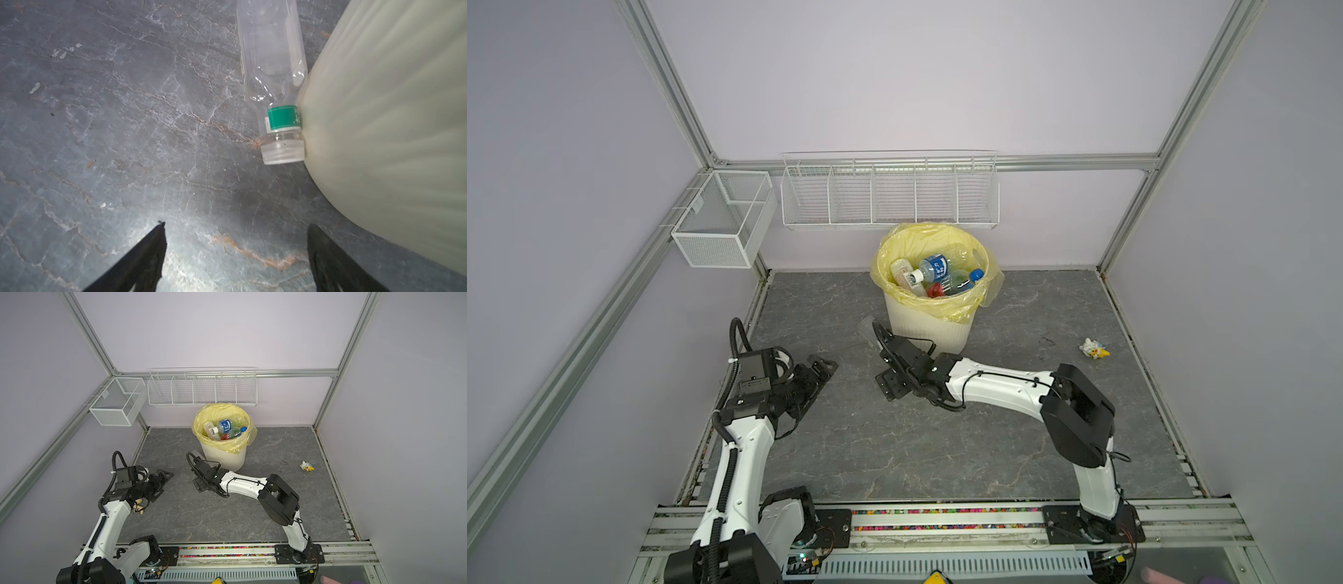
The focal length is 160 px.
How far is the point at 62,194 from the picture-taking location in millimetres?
170

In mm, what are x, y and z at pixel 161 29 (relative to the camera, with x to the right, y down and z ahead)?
(-99, -139, 217)

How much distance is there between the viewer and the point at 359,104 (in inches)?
3.46

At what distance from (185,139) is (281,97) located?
11.0cm

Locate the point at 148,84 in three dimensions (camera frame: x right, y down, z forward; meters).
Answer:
(-0.107, -0.064, 0.199)

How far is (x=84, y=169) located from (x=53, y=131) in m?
0.06

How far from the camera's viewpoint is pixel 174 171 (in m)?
0.18

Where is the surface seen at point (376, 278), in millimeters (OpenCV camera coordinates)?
(136, 125, 158)

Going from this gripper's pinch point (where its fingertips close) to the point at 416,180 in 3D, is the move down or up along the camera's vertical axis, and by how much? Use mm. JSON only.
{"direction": "up", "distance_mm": 34}

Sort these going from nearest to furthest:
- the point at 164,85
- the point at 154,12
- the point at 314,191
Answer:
the point at 314,191 < the point at 164,85 < the point at 154,12

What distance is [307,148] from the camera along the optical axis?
0.16 meters

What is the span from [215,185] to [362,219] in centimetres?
13.3

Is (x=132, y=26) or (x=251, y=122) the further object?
(x=132, y=26)

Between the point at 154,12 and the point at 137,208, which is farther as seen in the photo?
the point at 154,12

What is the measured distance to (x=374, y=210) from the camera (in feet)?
0.36

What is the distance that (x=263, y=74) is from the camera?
0.491ft

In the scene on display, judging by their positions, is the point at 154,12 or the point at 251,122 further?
the point at 154,12

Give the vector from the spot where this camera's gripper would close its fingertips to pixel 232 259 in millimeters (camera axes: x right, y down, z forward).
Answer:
(-3, 58, 65)

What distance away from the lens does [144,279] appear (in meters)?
0.08

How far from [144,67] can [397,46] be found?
0.23m

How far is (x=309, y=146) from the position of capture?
15.3 centimetres

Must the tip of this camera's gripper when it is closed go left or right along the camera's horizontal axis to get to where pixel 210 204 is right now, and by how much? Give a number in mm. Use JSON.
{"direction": "left", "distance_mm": 26}

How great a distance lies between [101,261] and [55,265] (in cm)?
4.2

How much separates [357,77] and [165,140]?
0.18 m

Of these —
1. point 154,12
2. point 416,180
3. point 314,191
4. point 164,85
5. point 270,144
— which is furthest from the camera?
point 154,12

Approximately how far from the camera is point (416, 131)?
0.208ft

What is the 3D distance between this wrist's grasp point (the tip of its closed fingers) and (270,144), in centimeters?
8.0
